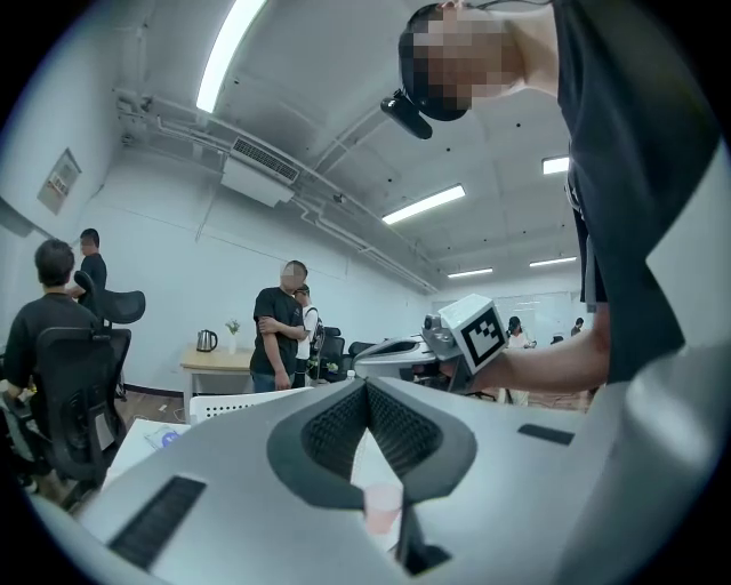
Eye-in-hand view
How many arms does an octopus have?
Eight
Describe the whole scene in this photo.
A wide fisheye view shows a bright room with white walls, exposed ceiling pipes and long strip lights. A person in dark clothing leans in on the right near a device with a black-and-white square marker, while gripper jaws fill the lower middle. Other people stand or sit in the background near office chairs and a table.
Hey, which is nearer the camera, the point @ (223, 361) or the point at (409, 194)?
The point @ (223, 361)
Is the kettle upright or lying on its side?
The kettle is standing upright.
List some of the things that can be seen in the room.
People, office chairs, a table, a kettle, a vase, ceiling lights
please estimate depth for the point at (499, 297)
About 15.1 feet
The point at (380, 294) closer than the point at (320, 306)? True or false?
False
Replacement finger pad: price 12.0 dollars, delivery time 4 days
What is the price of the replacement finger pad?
12.0 dollars
